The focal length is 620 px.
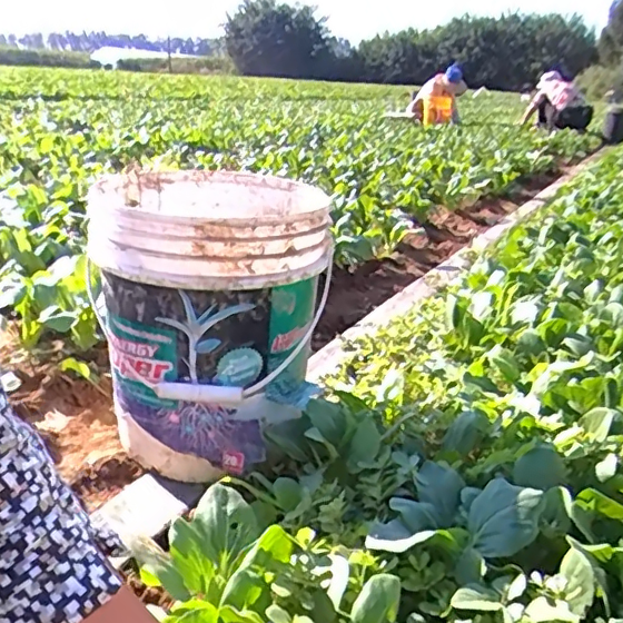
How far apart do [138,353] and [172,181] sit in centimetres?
29.8

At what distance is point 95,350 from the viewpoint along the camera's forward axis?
1112mm

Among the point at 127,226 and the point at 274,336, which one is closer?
the point at 127,226

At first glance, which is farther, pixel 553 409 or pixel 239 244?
pixel 553 409

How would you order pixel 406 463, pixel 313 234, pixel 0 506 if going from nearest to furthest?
pixel 0 506 → pixel 406 463 → pixel 313 234

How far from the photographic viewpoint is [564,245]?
1580mm

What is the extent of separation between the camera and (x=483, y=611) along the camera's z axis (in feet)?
1.587

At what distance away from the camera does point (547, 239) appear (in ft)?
5.321

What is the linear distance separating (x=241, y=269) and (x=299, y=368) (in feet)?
0.630

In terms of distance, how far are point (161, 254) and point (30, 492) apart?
16.36 inches

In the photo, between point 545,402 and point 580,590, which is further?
point 545,402

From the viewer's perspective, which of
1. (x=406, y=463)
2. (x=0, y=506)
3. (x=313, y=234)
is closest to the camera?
(x=0, y=506)

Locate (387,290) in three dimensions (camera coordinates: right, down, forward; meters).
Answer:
(0.198, -0.053, 1.609)

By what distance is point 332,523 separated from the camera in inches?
24.74

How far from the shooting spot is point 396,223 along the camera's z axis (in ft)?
6.107

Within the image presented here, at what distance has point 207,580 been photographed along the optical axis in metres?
0.579

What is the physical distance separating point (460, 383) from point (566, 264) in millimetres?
767

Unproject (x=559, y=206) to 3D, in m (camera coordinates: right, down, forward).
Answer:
(0.901, -0.382, 2.256)

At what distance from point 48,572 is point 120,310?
0.494 metres

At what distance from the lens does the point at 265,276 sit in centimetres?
72.5

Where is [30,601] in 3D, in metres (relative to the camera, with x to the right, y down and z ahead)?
(-0.137, 0.142, 0.303)

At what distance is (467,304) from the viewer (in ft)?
3.991

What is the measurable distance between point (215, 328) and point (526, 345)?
1.807ft
